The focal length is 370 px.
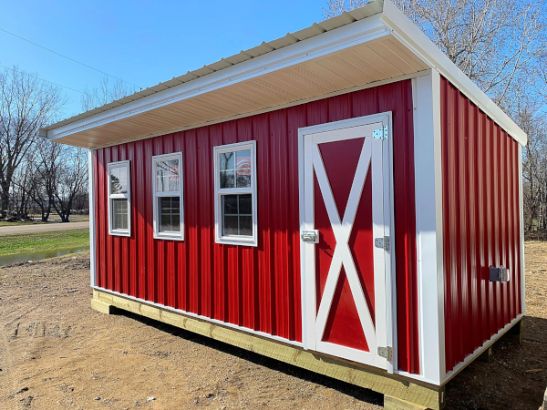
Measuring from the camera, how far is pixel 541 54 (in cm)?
1366

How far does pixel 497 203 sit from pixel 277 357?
2.93 metres

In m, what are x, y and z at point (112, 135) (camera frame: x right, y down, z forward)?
(-2.33, -1.01, 5.39)

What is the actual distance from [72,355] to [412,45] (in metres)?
4.67

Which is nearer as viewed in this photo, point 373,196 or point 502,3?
point 373,196

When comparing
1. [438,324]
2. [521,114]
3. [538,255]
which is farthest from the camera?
[521,114]

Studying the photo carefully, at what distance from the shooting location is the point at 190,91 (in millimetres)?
3613

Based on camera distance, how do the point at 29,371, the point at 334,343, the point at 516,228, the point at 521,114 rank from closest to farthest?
the point at 334,343 < the point at 29,371 < the point at 516,228 < the point at 521,114

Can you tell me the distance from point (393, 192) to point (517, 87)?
1417 centimetres

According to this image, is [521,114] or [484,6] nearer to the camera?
[484,6]

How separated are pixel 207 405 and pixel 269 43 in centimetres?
297

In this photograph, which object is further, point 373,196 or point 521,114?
point 521,114

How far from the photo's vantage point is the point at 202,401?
321 cm

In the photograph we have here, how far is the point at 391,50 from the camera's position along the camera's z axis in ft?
8.23

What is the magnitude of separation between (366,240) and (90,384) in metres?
2.93

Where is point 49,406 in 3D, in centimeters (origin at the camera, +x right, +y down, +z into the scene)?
(-189, 170, 314)

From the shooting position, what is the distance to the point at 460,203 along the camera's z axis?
127 inches

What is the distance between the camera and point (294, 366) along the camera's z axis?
395 cm

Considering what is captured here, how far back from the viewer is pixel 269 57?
9.55 ft

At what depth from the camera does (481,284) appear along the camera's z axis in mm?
3609

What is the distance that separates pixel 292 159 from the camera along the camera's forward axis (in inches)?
142

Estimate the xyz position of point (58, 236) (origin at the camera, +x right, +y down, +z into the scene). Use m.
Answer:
(-10.93, 1.60, 18.94)

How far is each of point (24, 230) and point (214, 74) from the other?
78.5ft
